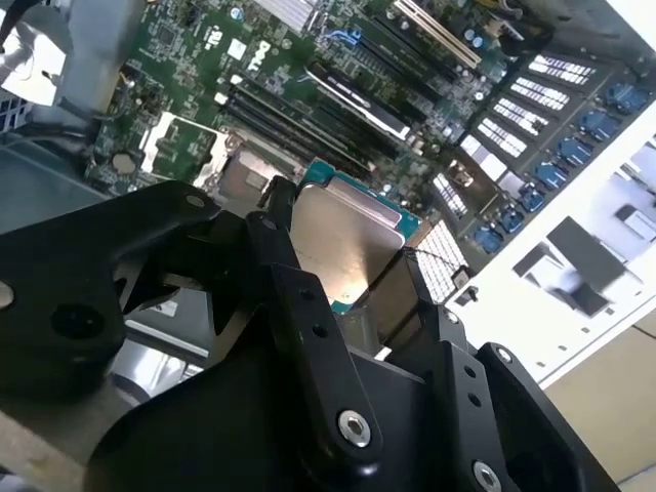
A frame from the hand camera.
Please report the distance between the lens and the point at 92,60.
~0.354 m.
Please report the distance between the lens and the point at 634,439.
~2.228 m.
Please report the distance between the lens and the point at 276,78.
~0.351 m.
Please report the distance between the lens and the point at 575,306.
~0.485 m.
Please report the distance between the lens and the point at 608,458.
~2.357 m.
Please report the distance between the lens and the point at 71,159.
~0.400 m.
